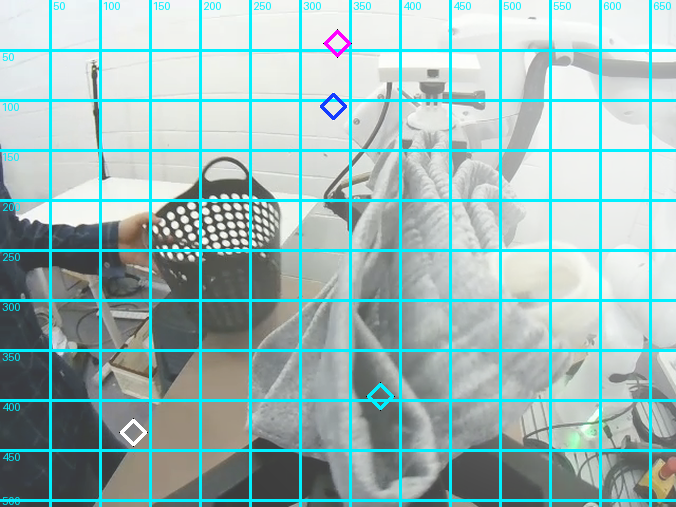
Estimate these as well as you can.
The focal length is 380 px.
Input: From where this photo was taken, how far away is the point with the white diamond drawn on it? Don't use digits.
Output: one hundred thirty centimetres
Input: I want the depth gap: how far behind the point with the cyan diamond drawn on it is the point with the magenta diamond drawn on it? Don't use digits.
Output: one hundred thirty-seven centimetres
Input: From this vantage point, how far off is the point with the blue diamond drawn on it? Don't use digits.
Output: one hundred fifty-seven centimetres
